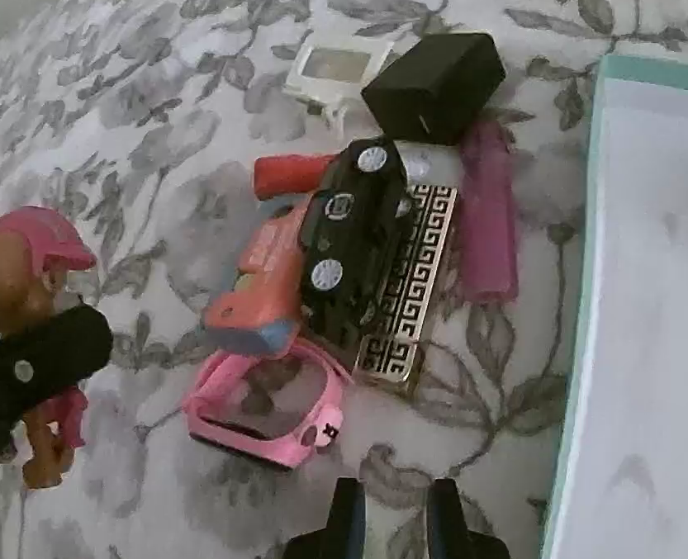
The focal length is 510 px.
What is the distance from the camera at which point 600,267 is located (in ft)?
0.56

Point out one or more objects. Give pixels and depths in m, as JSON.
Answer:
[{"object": "red cylinder", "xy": [290, 172], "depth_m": 0.211}, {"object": "black toy car", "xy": [360, 233], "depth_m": 0.161}, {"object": "pink tube", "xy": [492, 216], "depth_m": 0.187}, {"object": "black-and-gold patterned case", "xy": [410, 291], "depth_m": 0.179}, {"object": "pink toy", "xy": [265, 274], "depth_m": 0.182}, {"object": "black box", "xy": [438, 88], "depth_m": 0.190}]

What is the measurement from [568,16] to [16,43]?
0.73 metres

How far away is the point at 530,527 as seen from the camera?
143mm

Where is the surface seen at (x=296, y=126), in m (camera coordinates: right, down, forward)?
(-0.026, -0.080, 0.256)

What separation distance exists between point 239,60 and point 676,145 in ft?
0.83

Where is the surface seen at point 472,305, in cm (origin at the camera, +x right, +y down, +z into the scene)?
(4.7, 0.9, 18.4)

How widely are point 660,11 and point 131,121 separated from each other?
1.085 feet

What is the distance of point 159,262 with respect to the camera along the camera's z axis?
24.9cm

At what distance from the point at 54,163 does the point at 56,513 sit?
25.1cm

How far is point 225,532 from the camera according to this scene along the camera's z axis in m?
0.18

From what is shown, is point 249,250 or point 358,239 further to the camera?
point 249,250

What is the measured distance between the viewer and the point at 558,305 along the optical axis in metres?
0.17

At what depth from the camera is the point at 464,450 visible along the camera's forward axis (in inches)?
6.40

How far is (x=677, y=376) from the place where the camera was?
143mm

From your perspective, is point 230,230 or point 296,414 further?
point 230,230

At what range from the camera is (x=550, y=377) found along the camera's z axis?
163 mm

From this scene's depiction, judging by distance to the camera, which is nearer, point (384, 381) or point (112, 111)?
point (384, 381)
